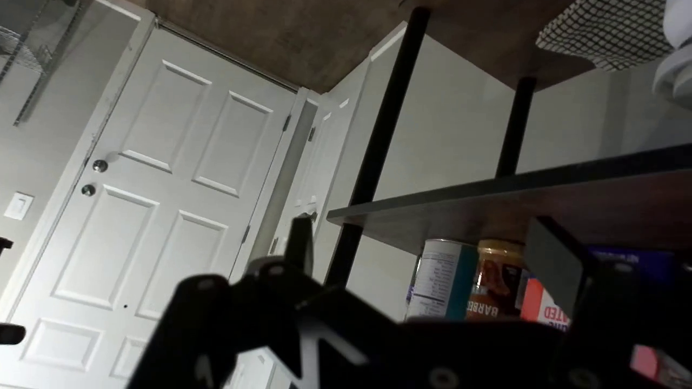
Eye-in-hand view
How far is the spot at 146,214 from where the picture was taken?
1) 75 cm
2) 128 cm
3) 217 cm
3
what depth is the spot at 149,188 at
1) 418 cm
2) 219 cm
2
depth check: the spot at 306,350 beyond the spot at 111,170?
1) No
2) Yes
1
What depth would a depth sensor at the camera report for the spot at 596,93?
1) 157 cm
2) 74 cm
2
